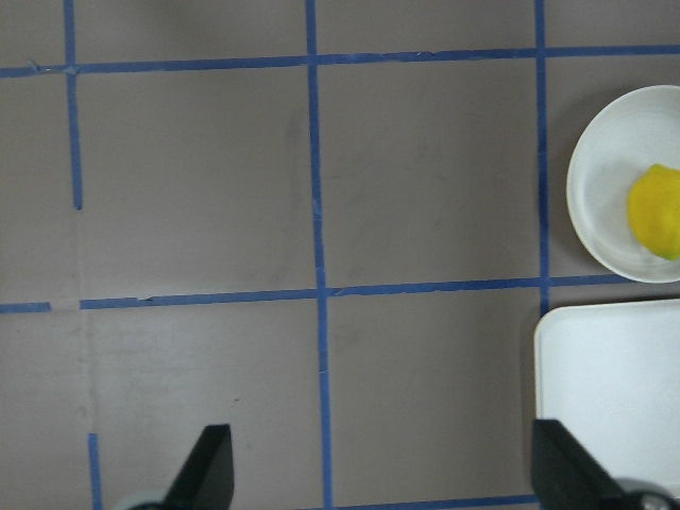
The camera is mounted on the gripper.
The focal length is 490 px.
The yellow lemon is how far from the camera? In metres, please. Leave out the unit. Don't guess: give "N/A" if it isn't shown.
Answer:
0.475
